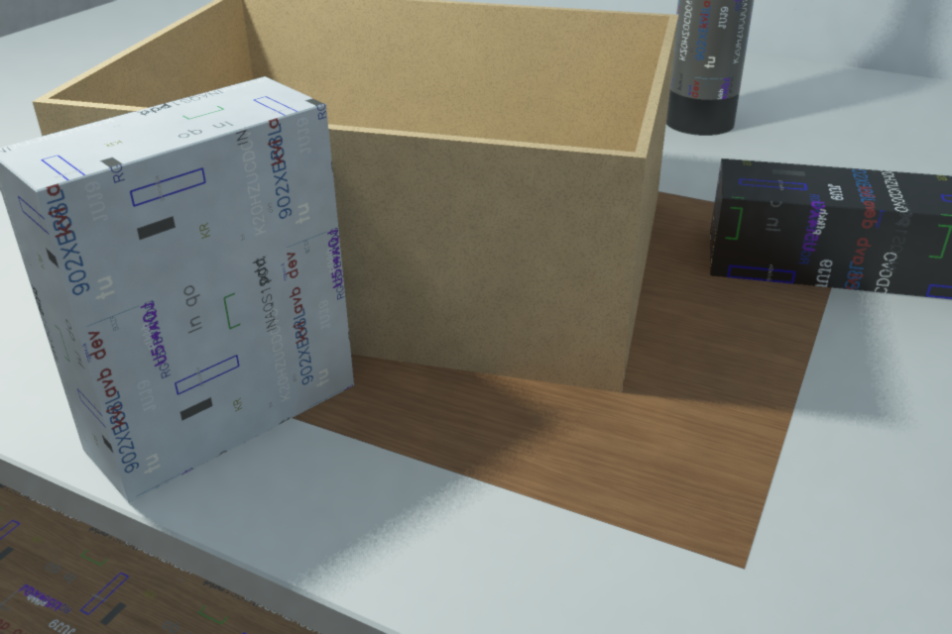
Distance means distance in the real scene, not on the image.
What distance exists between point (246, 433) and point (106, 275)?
15.0 centimetres

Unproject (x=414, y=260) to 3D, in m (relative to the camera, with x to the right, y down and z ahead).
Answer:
(-0.040, -0.037, 0.602)

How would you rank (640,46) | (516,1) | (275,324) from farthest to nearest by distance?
(516,1)
(640,46)
(275,324)

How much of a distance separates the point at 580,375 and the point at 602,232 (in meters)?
0.11

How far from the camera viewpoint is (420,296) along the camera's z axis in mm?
617

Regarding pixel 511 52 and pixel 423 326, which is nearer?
pixel 423 326

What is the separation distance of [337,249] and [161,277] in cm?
11.4

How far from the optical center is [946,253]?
69.4 cm

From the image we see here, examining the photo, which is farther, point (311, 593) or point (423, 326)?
point (423, 326)

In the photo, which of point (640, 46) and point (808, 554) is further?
point (640, 46)

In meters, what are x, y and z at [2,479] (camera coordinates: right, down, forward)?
(-0.301, 0.104, 0.587)

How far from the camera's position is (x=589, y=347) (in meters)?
0.61

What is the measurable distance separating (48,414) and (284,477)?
176mm

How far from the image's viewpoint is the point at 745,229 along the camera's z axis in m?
0.72

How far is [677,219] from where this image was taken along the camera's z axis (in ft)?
2.72

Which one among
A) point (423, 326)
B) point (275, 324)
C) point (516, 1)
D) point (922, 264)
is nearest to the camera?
point (275, 324)

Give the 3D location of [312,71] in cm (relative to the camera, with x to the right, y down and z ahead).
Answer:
(-15.4, -23.1, 86.9)

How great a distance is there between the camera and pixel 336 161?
0.58 m

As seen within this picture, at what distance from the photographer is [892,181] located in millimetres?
728

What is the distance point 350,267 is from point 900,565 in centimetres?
37.4

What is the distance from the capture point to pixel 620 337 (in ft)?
1.96

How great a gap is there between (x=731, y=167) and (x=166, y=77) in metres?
0.46

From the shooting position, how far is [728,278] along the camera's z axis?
74.2 cm
